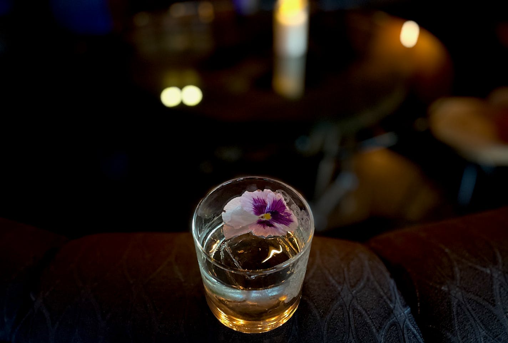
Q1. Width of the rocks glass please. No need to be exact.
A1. 80mm

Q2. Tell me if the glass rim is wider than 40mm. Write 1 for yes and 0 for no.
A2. 1

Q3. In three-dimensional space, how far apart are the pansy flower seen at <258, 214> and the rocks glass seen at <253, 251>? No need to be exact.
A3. 29mm

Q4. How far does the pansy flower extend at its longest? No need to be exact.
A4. 52mm

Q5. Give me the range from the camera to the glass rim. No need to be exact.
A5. 392mm

